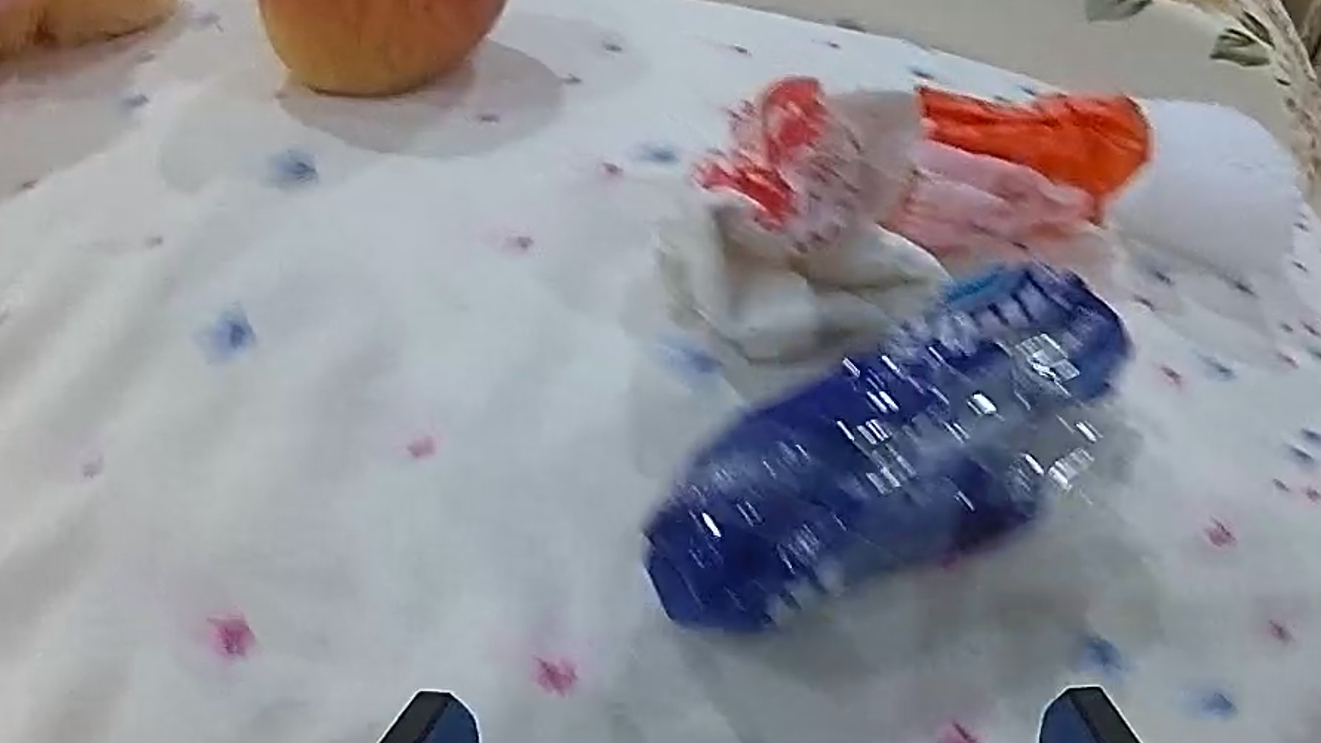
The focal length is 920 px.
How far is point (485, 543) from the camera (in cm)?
16.2
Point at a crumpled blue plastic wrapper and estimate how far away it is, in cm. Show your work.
Position in the image: (893, 454)
Opposite edges: (831, 370), (954, 559)
Apparent span = √((954 - 831)² + (559 - 370)²) = 225 px
Real span ≈ 3.8 cm
Distance = focal length × real span / apparent span = 920 × 3.8 / 225 = 15.5 cm
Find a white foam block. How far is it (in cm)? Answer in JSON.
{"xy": [1219, 195], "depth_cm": 27.0}
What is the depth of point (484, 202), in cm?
23.8
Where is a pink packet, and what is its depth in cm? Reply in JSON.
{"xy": [1004, 209], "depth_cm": 25.3}
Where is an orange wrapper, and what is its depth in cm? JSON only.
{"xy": [1041, 135], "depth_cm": 24.6}
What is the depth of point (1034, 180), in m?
0.250
